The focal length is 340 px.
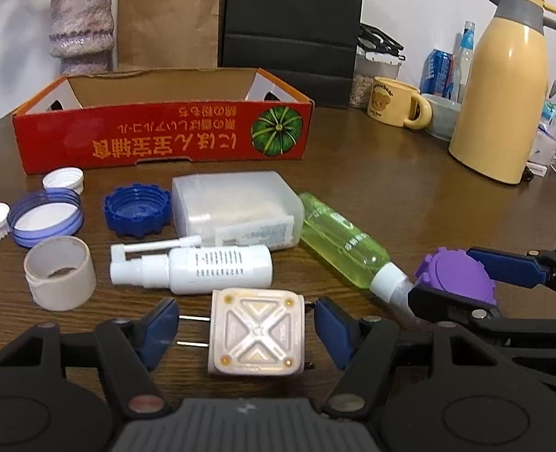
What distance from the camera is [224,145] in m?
0.36

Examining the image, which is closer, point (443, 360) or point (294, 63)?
point (443, 360)

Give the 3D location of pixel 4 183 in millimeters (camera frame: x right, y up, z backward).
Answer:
(-295, 45, -282)

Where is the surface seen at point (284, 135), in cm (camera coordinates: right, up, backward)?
(0.8, 10.1, -37.4)

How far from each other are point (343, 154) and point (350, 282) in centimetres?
25.0

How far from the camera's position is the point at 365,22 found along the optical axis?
2.196ft

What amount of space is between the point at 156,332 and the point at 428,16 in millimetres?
895

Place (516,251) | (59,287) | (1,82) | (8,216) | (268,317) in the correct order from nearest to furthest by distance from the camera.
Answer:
(268,317) → (59,287) → (8,216) → (516,251) → (1,82)

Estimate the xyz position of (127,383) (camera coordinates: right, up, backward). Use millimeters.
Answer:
(-32, -35, -64)

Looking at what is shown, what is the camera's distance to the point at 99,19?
18.89 inches

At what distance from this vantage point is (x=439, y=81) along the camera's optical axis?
2.364ft

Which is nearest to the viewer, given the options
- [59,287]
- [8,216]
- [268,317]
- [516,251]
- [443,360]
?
[443,360]

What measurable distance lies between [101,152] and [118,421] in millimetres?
327

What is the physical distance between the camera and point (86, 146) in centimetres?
30.7

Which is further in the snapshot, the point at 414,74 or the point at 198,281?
the point at 414,74

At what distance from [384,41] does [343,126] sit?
230 millimetres

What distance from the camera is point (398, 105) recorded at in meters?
0.59

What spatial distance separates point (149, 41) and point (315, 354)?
24.80 inches

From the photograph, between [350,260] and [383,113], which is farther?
[383,113]

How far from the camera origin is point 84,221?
0.25 meters

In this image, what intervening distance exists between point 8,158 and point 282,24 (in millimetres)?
503

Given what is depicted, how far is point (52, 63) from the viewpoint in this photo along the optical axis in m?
0.58

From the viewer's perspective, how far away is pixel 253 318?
0.14 meters
